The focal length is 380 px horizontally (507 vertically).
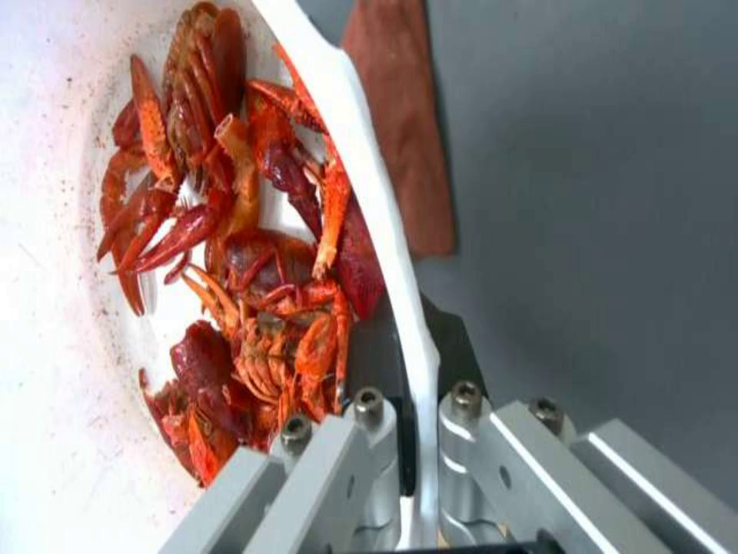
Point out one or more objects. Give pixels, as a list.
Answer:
- container (361, 147)

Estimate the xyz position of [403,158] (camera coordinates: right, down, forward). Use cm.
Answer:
(3.8, -9.6, 40.3)

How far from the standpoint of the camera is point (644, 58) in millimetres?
281

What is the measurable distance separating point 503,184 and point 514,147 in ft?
0.098

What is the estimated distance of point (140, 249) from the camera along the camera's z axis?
187 millimetres

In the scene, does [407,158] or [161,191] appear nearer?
[161,191]

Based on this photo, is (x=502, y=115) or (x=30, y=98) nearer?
(x=30, y=98)

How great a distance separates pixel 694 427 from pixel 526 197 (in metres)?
0.219

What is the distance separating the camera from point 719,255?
0.961 feet

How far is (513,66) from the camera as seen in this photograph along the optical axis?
0.336 m

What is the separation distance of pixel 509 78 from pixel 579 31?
0.060m

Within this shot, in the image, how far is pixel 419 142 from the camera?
0.393 meters

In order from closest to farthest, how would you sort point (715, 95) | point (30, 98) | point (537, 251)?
point (30, 98)
point (715, 95)
point (537, 251)

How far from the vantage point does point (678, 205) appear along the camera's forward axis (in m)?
0.298

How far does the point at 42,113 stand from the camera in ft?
0.535

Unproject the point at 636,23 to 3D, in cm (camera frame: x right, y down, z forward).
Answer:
(20.1, -14.3, 27.8)

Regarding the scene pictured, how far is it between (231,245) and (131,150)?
6.1cm

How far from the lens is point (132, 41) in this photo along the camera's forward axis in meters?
0.163
